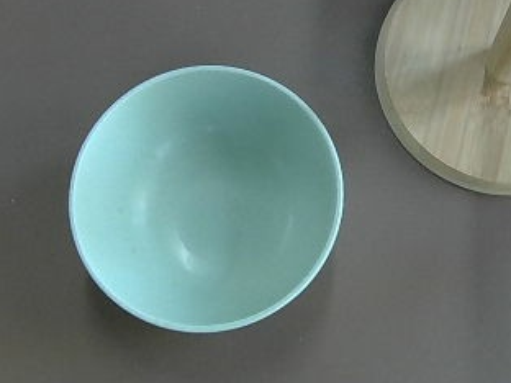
Query: Compared to 0.07 m, is the pale green bowl at x=205, y=185 wider? True or false?
Result: true
Query: In this picture, how far from the camera is the pale green bowl at x=205, y=185 (m)? Roughly is fine.
Result: 0.42 m
